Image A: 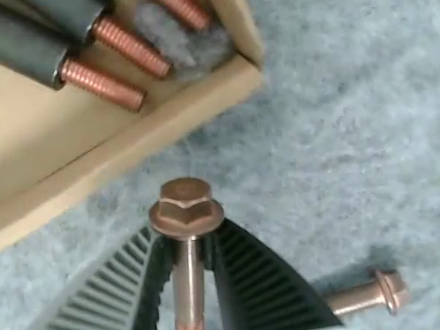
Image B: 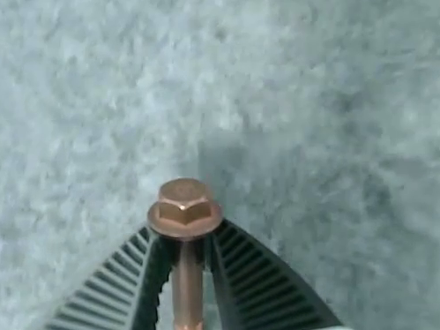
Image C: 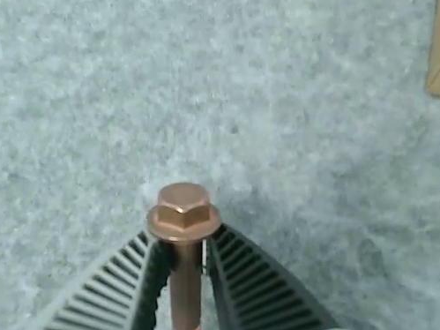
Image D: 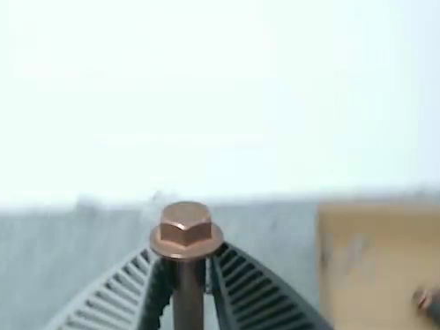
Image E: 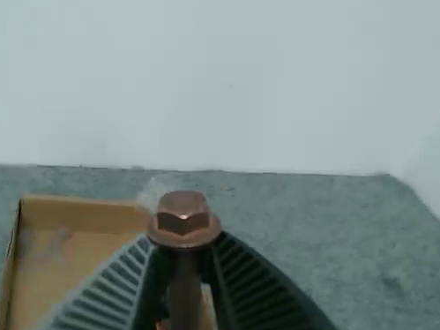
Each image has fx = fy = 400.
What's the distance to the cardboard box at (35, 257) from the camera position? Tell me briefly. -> About 39.1 centimetres from the camera.
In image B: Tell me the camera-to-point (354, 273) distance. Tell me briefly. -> 14.2 centimetres, roughly.
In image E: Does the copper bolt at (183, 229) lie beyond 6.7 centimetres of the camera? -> yes
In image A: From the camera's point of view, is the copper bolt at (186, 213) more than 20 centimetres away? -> no
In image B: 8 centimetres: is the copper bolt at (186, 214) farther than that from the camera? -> yes
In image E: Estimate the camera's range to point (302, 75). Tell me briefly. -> It's about 56.9 centimetres away.
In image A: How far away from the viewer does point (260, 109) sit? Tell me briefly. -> Roughly 14.8 centimetres.
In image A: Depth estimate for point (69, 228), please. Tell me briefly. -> Depth: 16.6 centimetres.
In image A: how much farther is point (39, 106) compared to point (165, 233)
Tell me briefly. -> I'd say 4.2 centimetres.
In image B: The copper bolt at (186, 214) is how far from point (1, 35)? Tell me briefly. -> The distance is about 10.8 centimetres.
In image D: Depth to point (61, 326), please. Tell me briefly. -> Around 8.4 centimetres.
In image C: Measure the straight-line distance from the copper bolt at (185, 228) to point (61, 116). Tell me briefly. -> Estimated: 12.4 centimetres.
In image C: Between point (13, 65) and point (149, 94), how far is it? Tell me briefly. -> About 8.0 centimetres apart.
